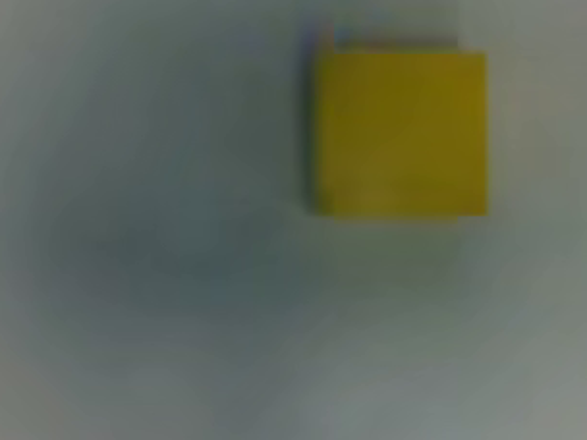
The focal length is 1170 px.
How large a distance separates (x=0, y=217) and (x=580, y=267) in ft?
0.518

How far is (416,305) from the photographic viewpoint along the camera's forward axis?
320 mm

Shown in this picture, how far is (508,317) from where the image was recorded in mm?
320

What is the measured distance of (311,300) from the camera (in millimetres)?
320

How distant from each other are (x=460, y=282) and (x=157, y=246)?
83mm

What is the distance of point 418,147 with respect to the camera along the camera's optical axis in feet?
0.936

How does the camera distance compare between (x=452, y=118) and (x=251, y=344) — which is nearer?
(x=452, y=118)

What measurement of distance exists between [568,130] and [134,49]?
121 millimetres

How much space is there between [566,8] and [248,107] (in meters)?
0.092

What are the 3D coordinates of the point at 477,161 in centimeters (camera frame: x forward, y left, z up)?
(28.6, -4.5, 1.4)

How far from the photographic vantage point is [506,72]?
320 mm

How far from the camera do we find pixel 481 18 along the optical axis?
320mm

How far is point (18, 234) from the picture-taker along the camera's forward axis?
1.049 ft

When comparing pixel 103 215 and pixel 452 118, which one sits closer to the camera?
pixel 452 118

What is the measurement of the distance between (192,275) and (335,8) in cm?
8.3

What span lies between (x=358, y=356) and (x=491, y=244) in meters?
0.048

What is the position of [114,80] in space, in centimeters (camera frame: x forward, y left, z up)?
(32.0, 4.8, 3.8)

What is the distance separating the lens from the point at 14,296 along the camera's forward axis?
320 millimetres

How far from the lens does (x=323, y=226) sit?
12.59 inches

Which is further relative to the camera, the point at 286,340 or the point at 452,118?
the point at 286,340

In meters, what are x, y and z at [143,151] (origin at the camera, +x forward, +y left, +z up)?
(0.320, 0.041, 0.019)
